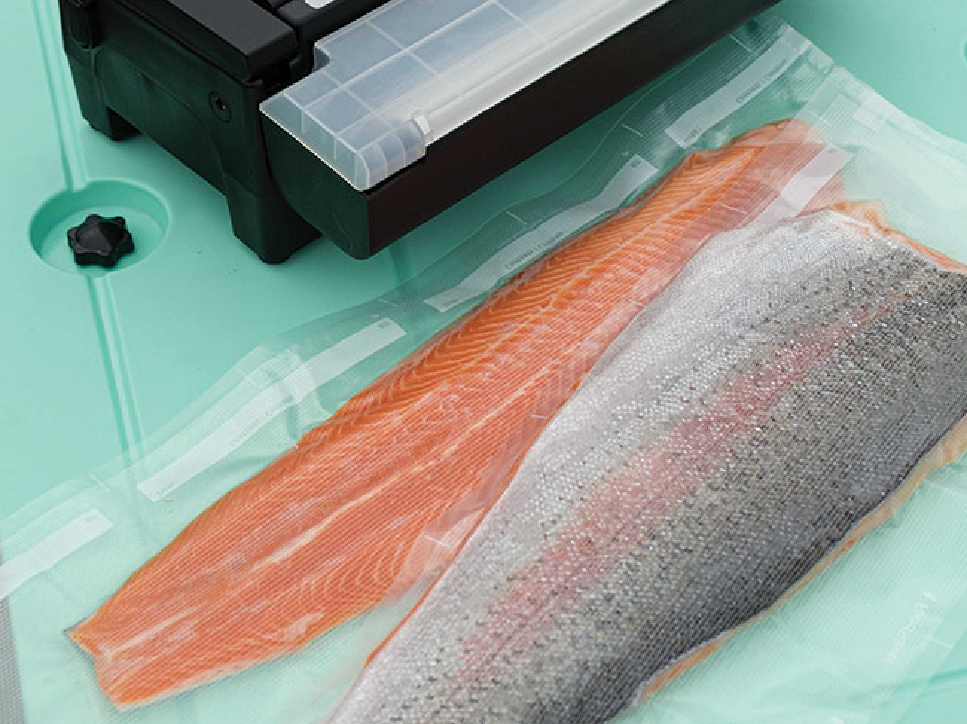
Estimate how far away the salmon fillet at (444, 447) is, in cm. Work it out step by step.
Opposite edges: (98, 688), (820, 139)
Actual span ≈ 45.2 cm
Apparent span = √((820 - 98)² + (688 - 139)²) = 907 px
Focal length ≈ 1790 px
Distance = focal length × actual span / apparent span = 1790 × 45.2 / 907 = 89.2 cm
